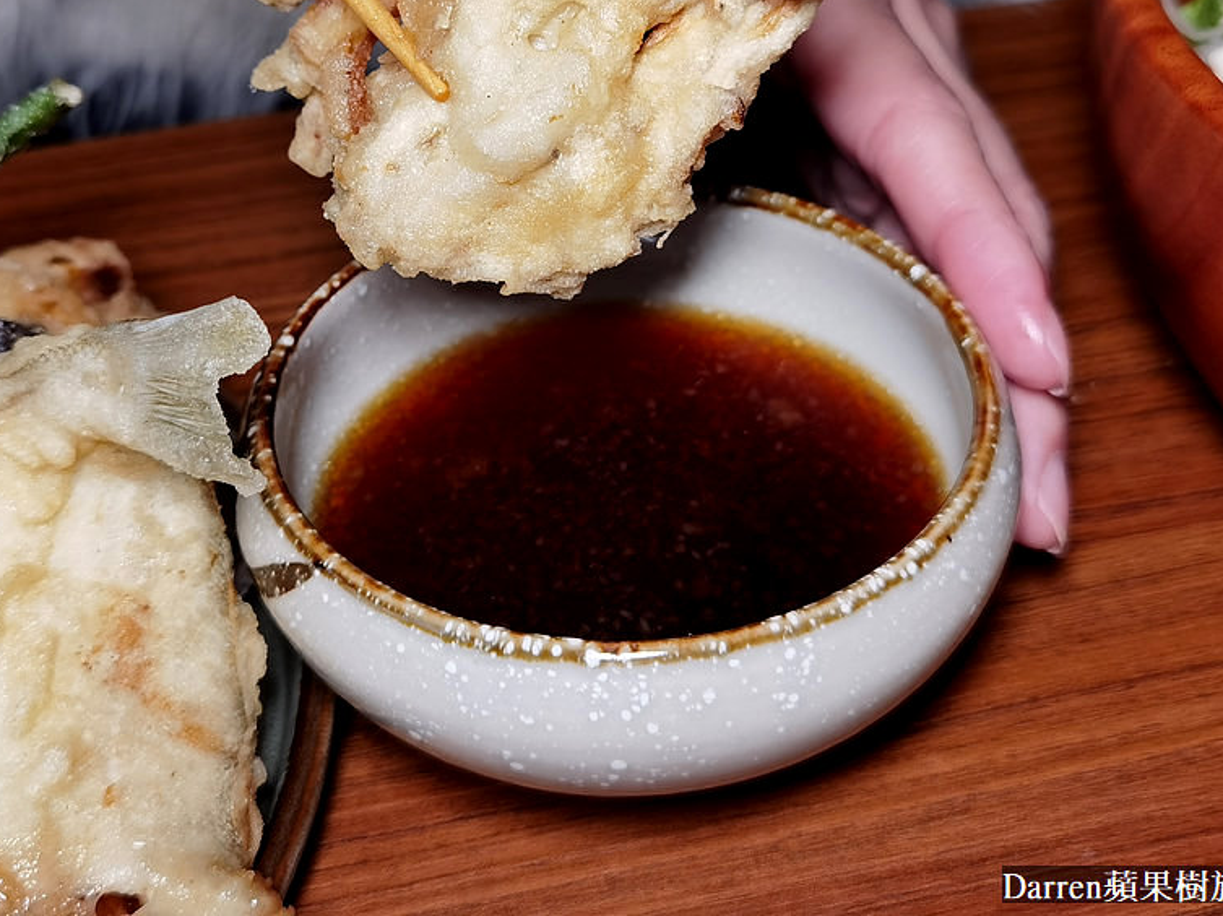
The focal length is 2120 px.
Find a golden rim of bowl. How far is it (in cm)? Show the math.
Position in the image: (650, 647)
Opposite edges: (259, 567), (1002, 421)
Apparent span = √((1002 - 259)² + (567 - 421)²) = 757 px
Actual span ≈ 10.2 cm
Distance from the camera = focal length · actual span / apparent span = 2120 · 10.2 / 757 = 28.6 cm
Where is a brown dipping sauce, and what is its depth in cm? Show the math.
Position in the image: (630, 475)
Opposite edges: (322, 494), (934, 463)
Apparent span = √((934 - 322)² + (494 - 463)²) = 613 px
Actual span ≈ 9.6 cm
Distance from the camera = focal length · actual span / apparent span = 2120 · 9.6 / 613 = 33.2 cm
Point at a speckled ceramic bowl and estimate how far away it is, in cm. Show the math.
Position in the image: (650, 679)
Opposite edges: (265, 591), (1017, 466)
Apparent span = √((1017 - 265)² + (591 - 466)²) = 762 px
Actual span ≈ 10.1 cm
Distance from the camera = focal length · actual span / apparent span = 2120 · 10.1 / 762 = 28.1 cm
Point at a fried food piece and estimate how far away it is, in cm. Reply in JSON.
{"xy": [544, 17], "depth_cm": 29.1}
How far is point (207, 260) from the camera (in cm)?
44.3
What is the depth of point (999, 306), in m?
0.333
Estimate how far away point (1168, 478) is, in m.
0.360
